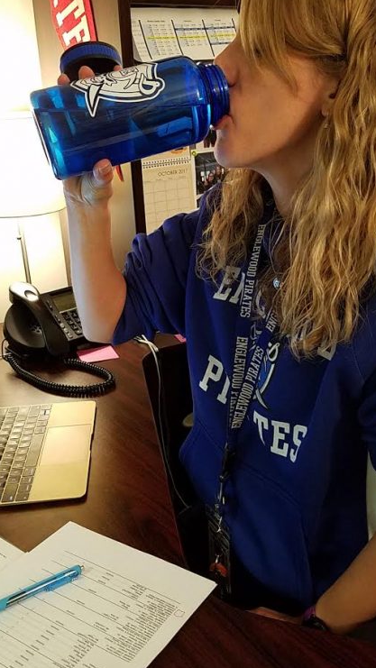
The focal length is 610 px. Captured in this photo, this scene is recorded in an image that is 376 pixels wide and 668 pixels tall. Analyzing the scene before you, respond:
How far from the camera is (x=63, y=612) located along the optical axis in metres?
0.65

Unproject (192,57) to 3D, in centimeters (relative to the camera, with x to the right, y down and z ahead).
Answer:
(1, -61, 134)

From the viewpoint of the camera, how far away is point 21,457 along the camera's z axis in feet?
3.06

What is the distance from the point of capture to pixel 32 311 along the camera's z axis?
1.26 m

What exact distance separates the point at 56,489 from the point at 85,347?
1.63 feet

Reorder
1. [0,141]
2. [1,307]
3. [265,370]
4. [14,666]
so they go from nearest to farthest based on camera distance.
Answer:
[14,666] < [265,370] < [0,141] < [1,307]

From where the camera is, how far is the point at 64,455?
36.6 inches

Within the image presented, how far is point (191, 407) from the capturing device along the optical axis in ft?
4.89

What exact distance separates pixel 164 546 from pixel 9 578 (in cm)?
18

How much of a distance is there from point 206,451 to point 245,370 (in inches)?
6.8

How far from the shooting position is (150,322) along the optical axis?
1035 millimetres

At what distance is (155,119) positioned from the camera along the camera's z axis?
0.74 m

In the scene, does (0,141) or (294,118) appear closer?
(294,118)

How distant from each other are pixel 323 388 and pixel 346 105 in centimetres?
34

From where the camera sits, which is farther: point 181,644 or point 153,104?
point 153,104

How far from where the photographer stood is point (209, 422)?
0.95 meters

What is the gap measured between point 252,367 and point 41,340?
572mm

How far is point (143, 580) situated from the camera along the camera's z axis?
0.68 meters

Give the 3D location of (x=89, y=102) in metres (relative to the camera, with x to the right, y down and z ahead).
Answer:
(-0.11, -0.27, 0.71)

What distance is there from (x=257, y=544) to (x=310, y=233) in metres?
0.44

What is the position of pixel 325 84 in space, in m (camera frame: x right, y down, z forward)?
(0.17, -0.30, 0.74)

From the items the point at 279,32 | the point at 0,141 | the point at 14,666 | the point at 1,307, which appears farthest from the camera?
the point at 1,307
